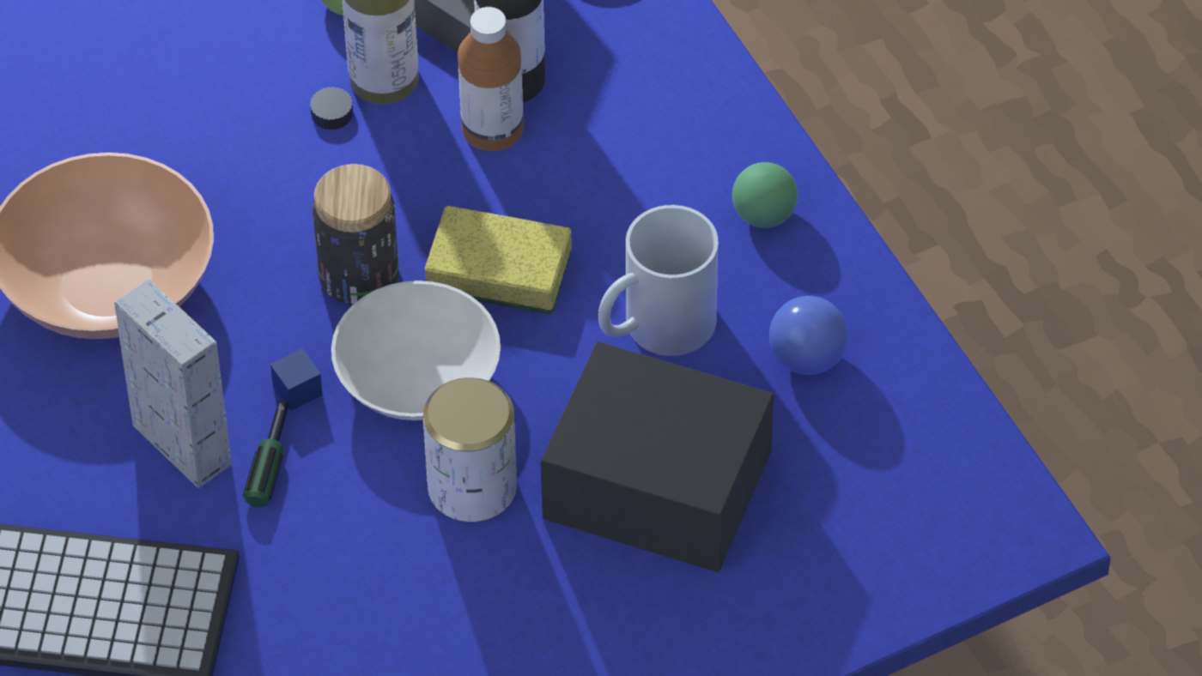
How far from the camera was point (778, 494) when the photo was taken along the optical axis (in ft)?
12.477

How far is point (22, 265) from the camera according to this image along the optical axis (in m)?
3.927

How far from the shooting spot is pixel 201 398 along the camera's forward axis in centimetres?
372.4

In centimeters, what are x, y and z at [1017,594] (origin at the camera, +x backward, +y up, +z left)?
(-374.2, -21.0, -34.1)

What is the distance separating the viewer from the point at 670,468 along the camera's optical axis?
146.29 inches

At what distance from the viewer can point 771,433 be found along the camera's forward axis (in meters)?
3.803

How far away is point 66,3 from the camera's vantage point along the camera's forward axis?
413.2 centimetres

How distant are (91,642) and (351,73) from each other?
2.048 ft

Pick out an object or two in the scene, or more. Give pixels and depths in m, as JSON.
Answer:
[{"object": "screwdriver", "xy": [266, 462], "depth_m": 3.798}, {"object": "box", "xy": [657, 456], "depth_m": 3.723}]

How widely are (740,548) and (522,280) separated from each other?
0.315 meters

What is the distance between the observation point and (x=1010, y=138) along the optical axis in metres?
5.151

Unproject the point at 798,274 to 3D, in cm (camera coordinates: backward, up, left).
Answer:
(-394.1, 5.4, -17.0)

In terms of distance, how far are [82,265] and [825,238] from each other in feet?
2.107

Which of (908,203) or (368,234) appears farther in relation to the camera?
(908,203)

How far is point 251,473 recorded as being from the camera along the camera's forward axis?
3.794m

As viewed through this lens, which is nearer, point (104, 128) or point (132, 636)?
point (132, 636)

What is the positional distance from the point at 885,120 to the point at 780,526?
4.762 ft
